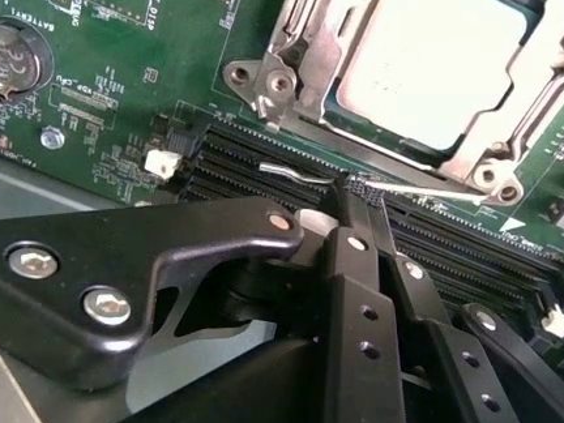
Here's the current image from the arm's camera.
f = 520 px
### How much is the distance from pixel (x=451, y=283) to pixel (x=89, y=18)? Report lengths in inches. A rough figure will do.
~6 inches.

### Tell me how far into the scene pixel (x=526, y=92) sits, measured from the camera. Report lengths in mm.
~144 millimeters.

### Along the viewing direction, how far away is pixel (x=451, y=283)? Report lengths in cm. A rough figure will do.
~19 centimeters.

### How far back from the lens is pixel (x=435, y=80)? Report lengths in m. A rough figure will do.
~0.14 meters.

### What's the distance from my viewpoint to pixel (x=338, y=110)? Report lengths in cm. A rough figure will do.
~16 centimeters.

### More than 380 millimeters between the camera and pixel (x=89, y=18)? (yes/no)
No.

